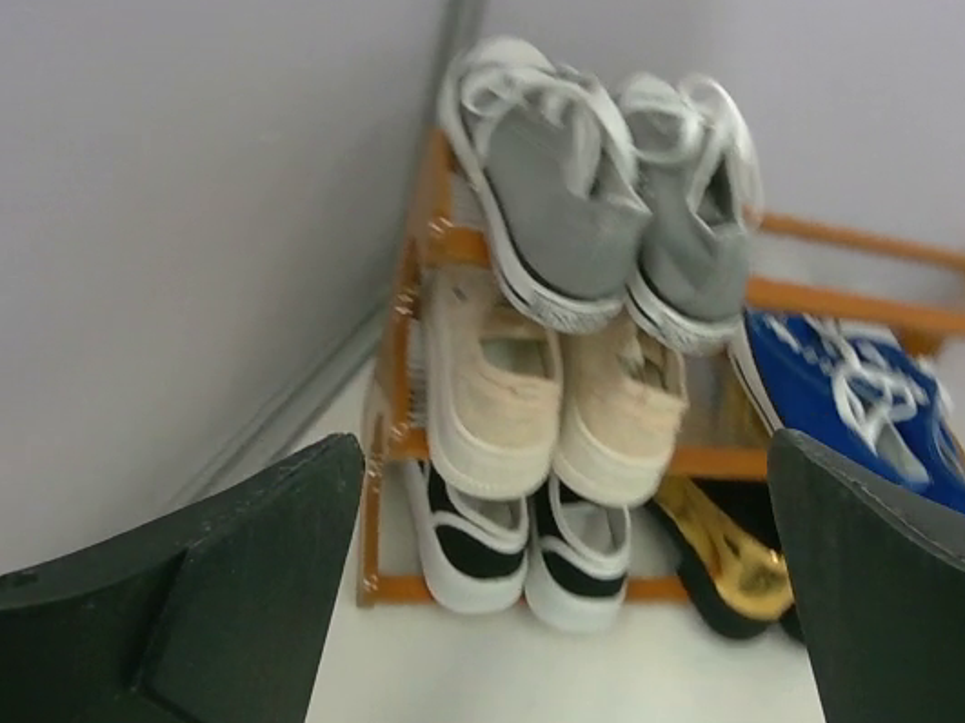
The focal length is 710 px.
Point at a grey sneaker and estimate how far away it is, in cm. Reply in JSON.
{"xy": [542, 144], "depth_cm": 37.7}
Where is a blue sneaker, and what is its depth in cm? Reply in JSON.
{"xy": [822, 380], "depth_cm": 54.1}
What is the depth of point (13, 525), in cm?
40.1
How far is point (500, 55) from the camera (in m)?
0.46
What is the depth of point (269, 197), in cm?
49.2
